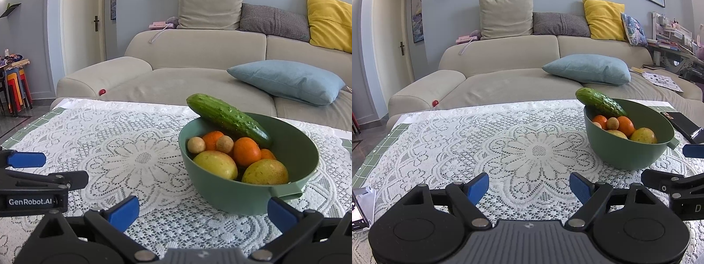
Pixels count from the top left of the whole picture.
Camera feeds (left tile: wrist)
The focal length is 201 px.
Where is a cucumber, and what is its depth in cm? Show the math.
Position in the image: (228, 117)
Opposite edges: (191, 95), (270, 144)
Span in pixels = sqrt((270 - 191)^2 + (144 - 95)^2) = 93 px
Physical span: about 15.5 cm
Distance from the camera = focal length * physical span / span in pixels = 201 * 15.5 / 93 = 33.5 cm
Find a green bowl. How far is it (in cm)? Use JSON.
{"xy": [300, 142], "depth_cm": 28.9}
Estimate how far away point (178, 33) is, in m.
1.19
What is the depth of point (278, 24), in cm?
104.4
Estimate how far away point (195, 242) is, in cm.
22.0
